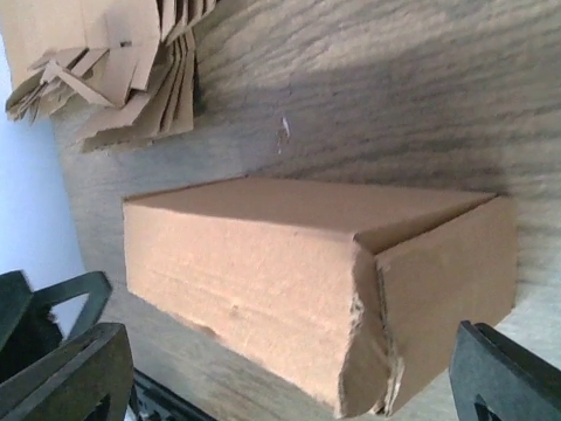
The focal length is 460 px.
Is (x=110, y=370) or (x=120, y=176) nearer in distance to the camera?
(x=110, y=370)

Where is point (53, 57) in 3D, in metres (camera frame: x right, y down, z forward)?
(-0.259, -0.174, 0.508)

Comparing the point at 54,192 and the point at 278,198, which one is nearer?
the point at 278,198

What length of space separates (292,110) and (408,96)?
8.0cm

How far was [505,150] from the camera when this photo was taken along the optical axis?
0.182m

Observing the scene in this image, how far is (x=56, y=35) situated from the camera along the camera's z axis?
1.649 feet

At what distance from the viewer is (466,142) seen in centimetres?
19.3

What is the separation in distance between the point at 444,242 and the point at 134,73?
0.281m

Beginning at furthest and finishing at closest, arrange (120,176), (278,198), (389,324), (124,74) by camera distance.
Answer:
(120,176) > (124,74) > (278,198) > (389,324)

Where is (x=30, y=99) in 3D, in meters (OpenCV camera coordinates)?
(-0.294, -0.130, 0.529)

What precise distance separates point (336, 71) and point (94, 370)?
0.196 metres

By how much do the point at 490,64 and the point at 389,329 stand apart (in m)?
0.115

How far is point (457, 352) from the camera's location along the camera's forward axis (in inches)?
3.88

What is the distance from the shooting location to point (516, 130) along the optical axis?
17.7 centimetres

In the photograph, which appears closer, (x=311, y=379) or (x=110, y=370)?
(x=110, y=370)

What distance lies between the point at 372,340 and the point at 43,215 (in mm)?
703

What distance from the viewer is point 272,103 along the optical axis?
0.282 m

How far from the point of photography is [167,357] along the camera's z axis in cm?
51.6

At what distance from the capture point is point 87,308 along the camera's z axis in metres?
0.276

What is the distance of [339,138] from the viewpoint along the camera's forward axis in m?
0.248

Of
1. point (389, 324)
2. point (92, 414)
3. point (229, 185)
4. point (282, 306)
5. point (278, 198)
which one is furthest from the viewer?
point (229, 185)

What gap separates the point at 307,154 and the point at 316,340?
14.7 cm

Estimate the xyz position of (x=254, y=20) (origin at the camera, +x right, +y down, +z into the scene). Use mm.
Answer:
(-16, -118, 276)
